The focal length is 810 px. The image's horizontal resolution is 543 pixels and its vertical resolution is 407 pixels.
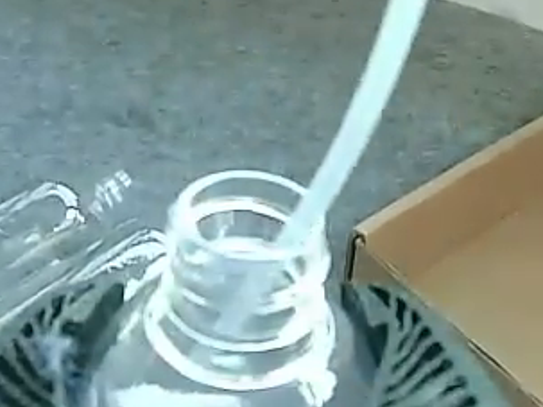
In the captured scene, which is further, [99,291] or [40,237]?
[40,237]

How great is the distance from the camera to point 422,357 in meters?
0.103

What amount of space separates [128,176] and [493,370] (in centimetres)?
18.4

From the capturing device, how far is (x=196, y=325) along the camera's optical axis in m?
0.104

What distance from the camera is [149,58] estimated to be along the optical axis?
1.397 ft

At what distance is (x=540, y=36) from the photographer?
451mm

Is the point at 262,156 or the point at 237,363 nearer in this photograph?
the point at 237,363

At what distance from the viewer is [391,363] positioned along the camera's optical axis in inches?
4.08

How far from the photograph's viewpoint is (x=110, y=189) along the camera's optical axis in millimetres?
349

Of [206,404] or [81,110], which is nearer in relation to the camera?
[206,404]

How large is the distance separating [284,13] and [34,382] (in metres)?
0.391

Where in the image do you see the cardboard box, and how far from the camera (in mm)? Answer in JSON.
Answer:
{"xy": [508, 246], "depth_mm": 327}

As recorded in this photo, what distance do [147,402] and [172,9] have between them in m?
0.387

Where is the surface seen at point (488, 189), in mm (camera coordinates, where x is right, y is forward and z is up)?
(84, 314, 6)

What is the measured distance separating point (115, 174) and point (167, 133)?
0.036 meters

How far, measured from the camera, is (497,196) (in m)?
0.324

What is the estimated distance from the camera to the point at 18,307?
30.0 cm

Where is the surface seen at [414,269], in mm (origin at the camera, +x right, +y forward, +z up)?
(54, 307, -25)

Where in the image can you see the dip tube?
[404, 4]
